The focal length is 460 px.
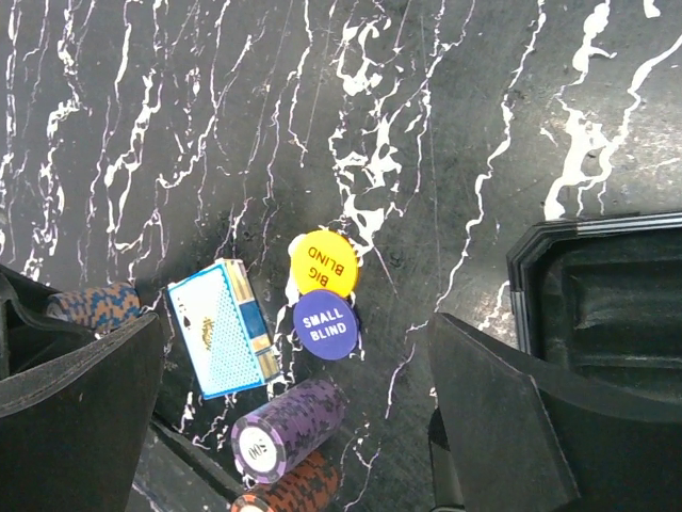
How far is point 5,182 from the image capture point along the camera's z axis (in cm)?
50.2

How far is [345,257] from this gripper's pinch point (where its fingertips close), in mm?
147

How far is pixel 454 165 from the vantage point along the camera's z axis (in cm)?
25.7

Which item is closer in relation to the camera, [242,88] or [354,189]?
[354,189]

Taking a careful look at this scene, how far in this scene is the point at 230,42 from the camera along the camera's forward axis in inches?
12.67

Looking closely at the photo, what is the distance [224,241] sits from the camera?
13.57 inches

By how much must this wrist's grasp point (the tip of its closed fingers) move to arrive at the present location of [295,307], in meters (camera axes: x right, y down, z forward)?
(-0.011, 0.017, 0.170)

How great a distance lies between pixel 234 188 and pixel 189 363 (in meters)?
0.155

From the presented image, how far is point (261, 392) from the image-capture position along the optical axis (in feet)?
1.124

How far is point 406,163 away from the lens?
0.885 feet

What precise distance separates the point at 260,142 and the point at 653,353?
0.820 ft

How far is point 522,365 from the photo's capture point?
0.098 m

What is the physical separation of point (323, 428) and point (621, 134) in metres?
0.222

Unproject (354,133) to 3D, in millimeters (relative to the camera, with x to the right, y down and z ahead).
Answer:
(7, -74, 284)

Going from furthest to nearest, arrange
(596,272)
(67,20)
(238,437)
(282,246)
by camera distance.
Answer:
(67,20) > (282,246) > (238,437) > (596,272)

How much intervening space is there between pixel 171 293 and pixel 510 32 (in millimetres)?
281

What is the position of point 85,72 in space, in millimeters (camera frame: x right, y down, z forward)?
(-235, -170, 406)

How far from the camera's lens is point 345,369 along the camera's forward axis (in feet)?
0.999

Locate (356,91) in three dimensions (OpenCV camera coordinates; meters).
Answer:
(0.009, -0.099, 0.280)

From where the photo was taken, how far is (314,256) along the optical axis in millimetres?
302

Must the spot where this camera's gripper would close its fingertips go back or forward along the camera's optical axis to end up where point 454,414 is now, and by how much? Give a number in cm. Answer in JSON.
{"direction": "back", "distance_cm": 2.1}

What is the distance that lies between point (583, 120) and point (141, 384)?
22.1 centimetres

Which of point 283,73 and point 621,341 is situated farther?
point 283,73

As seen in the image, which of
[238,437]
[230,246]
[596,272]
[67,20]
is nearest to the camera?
[596,272]

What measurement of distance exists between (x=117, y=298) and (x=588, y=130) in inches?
14.27

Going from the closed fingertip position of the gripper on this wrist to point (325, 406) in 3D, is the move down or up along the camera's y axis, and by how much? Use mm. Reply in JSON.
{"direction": "down", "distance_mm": 77}
